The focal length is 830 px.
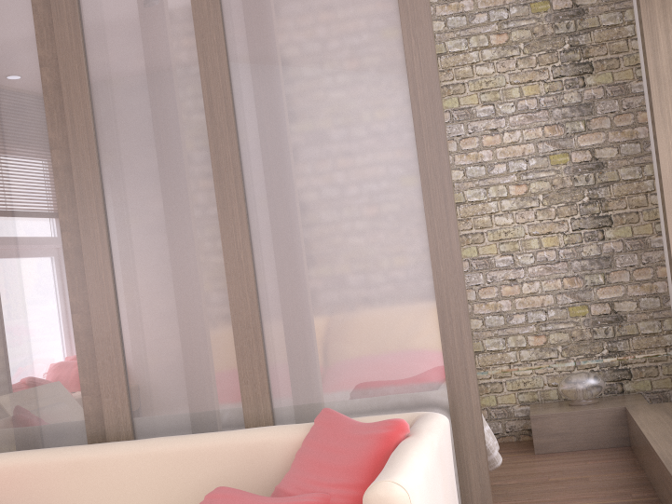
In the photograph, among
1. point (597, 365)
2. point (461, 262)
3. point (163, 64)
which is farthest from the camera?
point (597, 365)

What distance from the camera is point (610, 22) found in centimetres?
526

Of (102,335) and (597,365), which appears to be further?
(597,365)

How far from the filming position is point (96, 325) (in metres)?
2.99

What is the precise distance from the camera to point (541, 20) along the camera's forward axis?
537 centimetres

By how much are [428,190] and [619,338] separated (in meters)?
3.07

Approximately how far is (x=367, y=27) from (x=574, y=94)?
2962 millimetres

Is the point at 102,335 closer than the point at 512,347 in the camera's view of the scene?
Yes

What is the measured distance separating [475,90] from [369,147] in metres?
2.93

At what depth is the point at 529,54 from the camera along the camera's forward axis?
538 centimetres

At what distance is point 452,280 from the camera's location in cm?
265

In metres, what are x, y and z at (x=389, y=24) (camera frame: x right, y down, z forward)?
(0.18, -0.74, 2.73)

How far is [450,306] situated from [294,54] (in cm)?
99

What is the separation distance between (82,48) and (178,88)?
38 cm

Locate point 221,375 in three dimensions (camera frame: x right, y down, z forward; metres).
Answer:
(-0.40, 0.43, 2.90)

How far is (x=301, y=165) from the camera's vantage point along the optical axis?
9.15 feet

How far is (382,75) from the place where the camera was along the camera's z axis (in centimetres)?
273

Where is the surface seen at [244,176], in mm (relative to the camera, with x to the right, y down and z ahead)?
(-307, -254, 2833)

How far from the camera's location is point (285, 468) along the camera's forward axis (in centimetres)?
252

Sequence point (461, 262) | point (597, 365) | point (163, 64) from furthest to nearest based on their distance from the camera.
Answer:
point (597, 365), point (163, 64), point (461, 262)

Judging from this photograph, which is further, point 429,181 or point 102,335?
point 102,335

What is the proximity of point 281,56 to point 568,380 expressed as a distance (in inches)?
123

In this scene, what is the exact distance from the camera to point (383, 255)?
8.93ft
